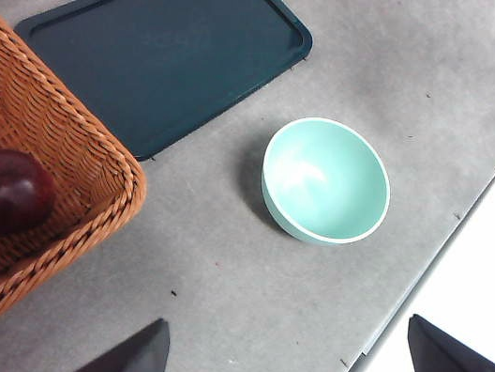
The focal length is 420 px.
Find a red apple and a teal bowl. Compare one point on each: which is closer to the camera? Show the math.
Red apple: at (19, 193), depth ≈ 28.2 cm
Teal bowl: at (325, 182), depth ≈ 43.4 cm
Compare the depths: 28.2 < 43.4
Closer: red apple
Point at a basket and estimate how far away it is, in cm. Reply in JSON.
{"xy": [34, 116], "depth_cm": 32.4}
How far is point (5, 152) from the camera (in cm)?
28.9
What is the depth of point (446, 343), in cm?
10.2
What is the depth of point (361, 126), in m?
0.48
